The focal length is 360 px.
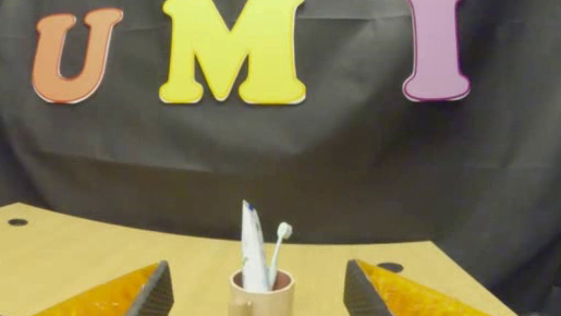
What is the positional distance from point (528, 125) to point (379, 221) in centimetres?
41.2

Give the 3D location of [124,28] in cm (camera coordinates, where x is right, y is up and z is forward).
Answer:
(-41.9, 38.1, 80.6)

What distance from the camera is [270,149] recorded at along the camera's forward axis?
2.503 feet

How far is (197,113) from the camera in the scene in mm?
779

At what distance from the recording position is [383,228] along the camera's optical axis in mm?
740

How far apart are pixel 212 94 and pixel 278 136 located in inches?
7.42

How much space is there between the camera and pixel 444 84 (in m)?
0.660

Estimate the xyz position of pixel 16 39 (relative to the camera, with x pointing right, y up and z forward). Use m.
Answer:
(-0.901, 0.419, 0.870)

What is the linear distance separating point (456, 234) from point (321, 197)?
1.068ft

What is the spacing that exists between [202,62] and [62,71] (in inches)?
17.60

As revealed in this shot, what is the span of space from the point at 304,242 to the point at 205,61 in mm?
528

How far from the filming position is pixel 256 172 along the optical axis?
0.774 metres

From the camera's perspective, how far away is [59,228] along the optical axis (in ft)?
2.273

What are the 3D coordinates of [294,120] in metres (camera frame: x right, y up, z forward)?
(0.031, 0.092, 0.751)

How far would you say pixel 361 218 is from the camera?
2.456 ft

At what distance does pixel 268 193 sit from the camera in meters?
0.777

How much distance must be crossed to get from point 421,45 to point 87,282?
0.816m

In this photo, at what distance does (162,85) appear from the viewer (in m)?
0.788

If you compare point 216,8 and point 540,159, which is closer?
point 540,159

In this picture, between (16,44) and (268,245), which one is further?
(16,44)

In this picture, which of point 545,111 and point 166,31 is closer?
point 545,111
